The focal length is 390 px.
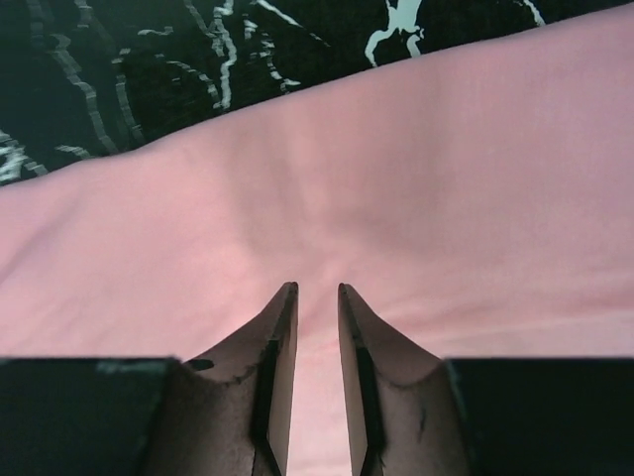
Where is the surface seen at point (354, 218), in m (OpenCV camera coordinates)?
(0.014, -0.010, 0.166)

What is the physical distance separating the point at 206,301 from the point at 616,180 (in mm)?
183

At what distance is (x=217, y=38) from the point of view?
0.506 ft

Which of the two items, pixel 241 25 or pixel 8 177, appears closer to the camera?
pixel 241 25

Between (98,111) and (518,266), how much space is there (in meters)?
0.196

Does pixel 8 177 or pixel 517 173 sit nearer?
pixel 517 173

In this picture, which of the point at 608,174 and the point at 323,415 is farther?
the point at 323,415

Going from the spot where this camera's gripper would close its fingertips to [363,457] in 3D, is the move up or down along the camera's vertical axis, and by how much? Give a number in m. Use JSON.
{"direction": "down", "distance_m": 0.029}

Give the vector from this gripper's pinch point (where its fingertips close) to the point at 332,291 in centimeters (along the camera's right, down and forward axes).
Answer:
(0.7, 0.3, 3.0)

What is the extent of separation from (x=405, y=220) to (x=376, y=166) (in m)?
0.026

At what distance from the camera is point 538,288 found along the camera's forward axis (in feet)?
0.533

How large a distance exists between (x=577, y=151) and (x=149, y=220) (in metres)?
0.182

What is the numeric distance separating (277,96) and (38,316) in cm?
18.2

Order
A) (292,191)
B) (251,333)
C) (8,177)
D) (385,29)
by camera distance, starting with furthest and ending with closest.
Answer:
(8,177), (292,191), (385,29), (251,333)

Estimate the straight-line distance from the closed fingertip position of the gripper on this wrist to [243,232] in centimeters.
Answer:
4.9

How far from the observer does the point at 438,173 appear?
15.4 cm

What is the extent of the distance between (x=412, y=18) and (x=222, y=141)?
88 millimetres

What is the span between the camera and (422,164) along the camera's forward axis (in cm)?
15.5

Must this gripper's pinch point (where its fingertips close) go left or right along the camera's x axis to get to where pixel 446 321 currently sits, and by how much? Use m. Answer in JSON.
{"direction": "right", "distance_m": 0.058}

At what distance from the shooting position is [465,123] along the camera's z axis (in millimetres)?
147

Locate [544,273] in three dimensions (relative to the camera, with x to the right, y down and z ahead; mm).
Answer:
(93, 13, 160)

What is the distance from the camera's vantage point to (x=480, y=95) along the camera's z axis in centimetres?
14.3

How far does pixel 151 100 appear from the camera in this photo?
167 mm

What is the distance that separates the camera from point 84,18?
0.526 ft

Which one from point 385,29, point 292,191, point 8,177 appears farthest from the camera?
point 8,177

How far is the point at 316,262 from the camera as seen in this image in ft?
0.576

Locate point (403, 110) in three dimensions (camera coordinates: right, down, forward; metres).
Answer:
(0.032, -0.051, 0.150)
